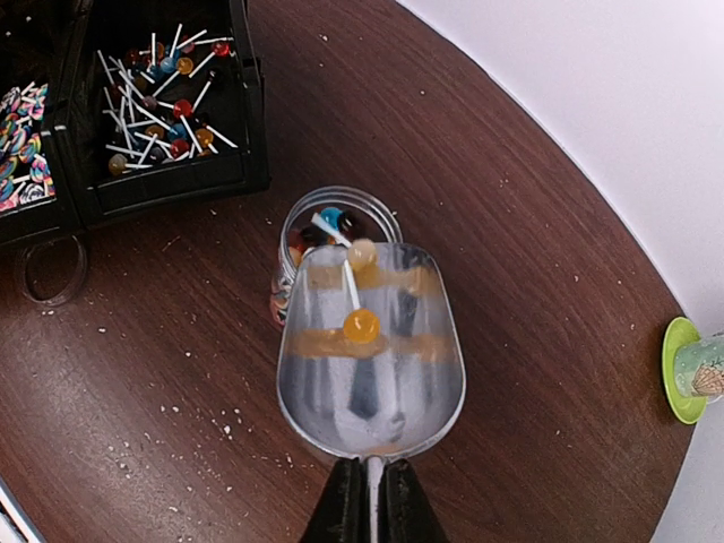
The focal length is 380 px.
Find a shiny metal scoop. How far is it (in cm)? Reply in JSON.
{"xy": [382, 398], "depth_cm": 11.1}
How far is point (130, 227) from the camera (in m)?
0.272
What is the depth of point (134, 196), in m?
0.195
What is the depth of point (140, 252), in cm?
26.8
